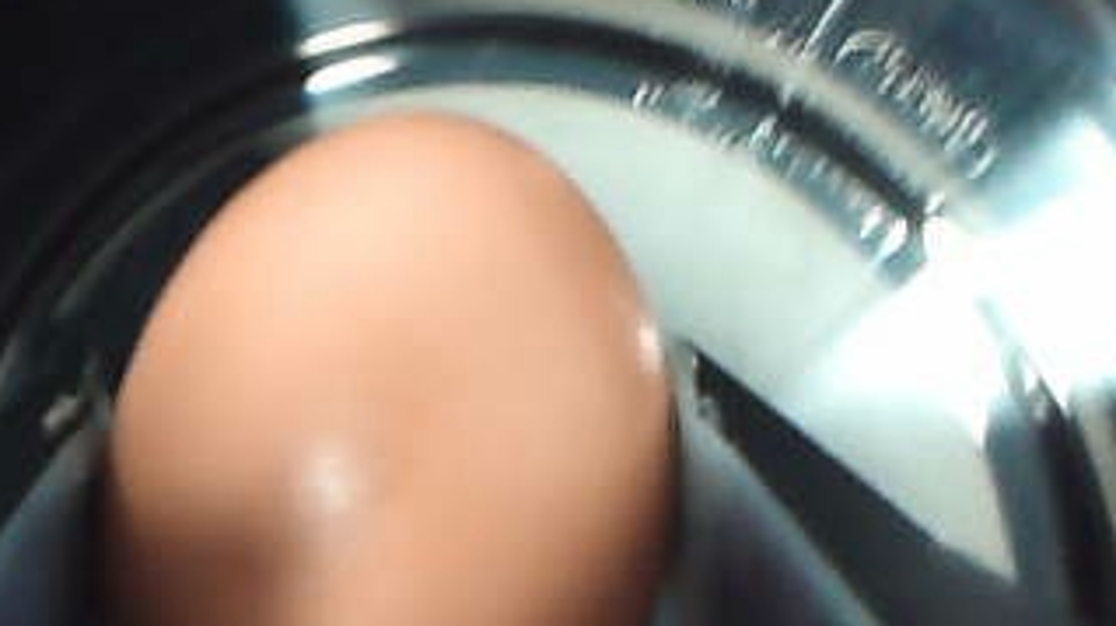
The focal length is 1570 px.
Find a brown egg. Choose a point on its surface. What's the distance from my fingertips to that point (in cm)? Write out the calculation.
Where the fingertips would meet: pixel (383, 393), depth ~ 13.4 cm
Brown egg: pixel (393, 494), depth ~ 9.8 cm
Forward = object depth - fingertip depth = 9.8 - 13.4 = -3.6 cm
Right of the fingertips ~ 0.1 cm
Down from the fingertips ~ -0.1 cm
Total distance = sqrt(forward**2 + right**2 + down**2) = sqrt((-3.6)**2 + 0.1**2 + (-0.1)**2) = 3.6 cm
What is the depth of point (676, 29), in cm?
19.4
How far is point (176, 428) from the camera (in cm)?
10.6
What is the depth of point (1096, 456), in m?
0.179
